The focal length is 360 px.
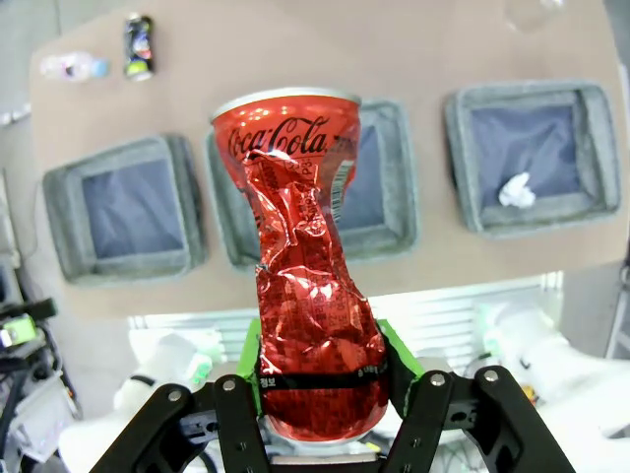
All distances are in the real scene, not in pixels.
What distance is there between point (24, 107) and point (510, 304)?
2.233 m

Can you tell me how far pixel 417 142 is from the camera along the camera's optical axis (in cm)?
53.1

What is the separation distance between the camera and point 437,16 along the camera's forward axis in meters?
0.475

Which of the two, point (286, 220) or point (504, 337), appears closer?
point (286, 220)

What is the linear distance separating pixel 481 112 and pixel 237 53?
0.401 m

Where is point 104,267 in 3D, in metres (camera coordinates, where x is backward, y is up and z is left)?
(-0.619, -0.043, 0.406)

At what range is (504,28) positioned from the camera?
466 millimetres

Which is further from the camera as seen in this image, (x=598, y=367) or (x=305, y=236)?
(x=598, y=367)

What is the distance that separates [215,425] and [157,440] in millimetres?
21

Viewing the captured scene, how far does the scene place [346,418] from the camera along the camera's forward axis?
0.391 feet

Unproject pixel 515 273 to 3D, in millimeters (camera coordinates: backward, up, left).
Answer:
(-567, -50, -356)

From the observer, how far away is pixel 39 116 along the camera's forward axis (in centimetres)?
56.1

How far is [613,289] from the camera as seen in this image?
1432 mm

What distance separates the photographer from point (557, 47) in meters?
0.461

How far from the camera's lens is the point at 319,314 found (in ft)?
0.400

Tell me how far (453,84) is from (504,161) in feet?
0.487

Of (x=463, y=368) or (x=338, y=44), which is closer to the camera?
(x=338, y=44)
